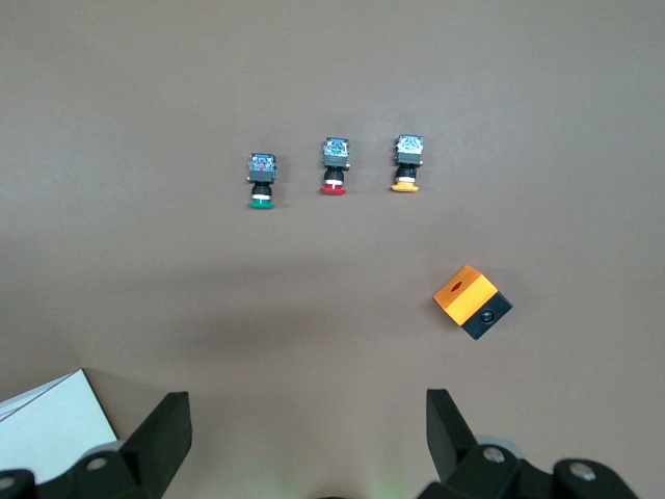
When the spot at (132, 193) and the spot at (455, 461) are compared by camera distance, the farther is the spot at (132, 193).
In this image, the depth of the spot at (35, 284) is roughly 64.4 centimeters.
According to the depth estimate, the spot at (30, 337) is 65.9 centimeters from the camera.
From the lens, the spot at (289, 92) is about 58.7 centimeters away.
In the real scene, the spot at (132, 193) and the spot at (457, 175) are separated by 49.6 centimeters, point to point.
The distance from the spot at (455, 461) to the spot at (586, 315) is 61.6 centimeters.
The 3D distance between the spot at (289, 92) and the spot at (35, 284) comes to 51.0 centimeters.
